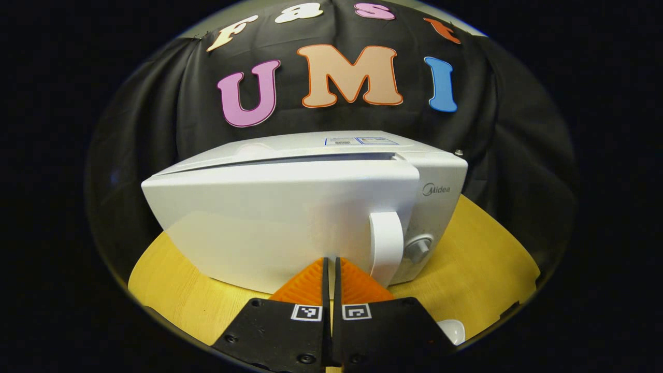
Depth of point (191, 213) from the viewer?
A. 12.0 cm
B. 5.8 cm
A. 12.0 cm
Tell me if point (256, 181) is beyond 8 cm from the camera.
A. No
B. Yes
B. Yes
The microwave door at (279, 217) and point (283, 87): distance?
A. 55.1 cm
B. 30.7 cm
A. 55.1 cm
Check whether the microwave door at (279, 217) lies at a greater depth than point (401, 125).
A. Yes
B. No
B. No
